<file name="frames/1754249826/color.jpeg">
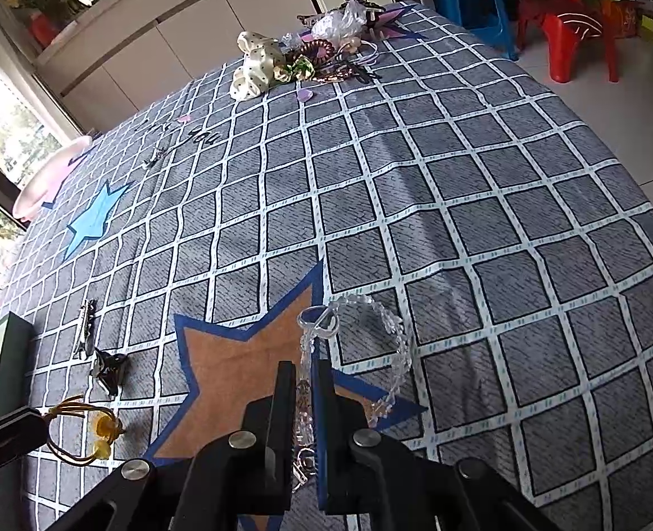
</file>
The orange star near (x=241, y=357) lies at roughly 18.4 centimeters from the camera.
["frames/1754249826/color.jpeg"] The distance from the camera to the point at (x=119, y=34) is 95.4 centimeters.
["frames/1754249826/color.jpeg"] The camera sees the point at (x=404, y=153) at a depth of 23.2 centimeters.
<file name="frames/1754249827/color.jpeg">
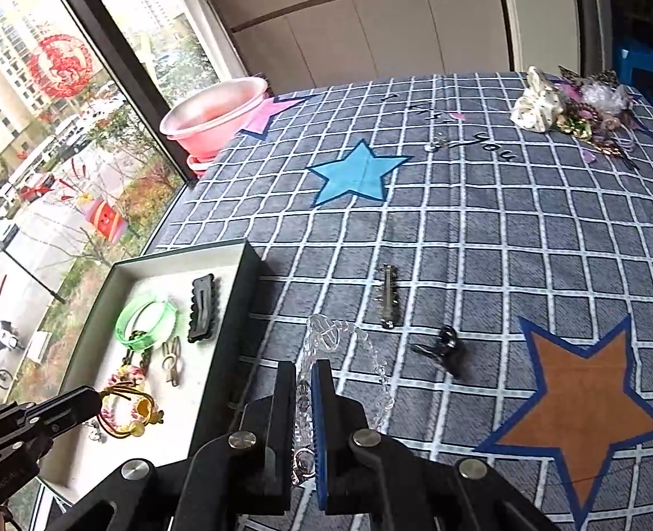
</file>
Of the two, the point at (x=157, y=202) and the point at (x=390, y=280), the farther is the point at (x=157, y=202).
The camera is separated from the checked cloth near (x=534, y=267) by 25.3 centimeters.
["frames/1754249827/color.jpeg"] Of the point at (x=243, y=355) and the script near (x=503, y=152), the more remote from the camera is the script near (x=503, y=152).
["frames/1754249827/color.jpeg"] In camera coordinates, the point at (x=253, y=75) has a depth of 138.6 centimeters.
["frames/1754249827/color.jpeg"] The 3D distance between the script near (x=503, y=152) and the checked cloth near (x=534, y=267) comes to 16.9 centimeters.
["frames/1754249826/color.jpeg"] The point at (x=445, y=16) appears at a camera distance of 106.6 centimeters.
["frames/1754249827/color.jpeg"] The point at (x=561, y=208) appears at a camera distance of 28.0 centimeters.
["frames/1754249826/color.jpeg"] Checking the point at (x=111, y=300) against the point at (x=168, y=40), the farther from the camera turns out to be the point at (x=168, y=40).
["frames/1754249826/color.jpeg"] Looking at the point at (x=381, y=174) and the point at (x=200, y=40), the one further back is the point at (x=200, y=40).
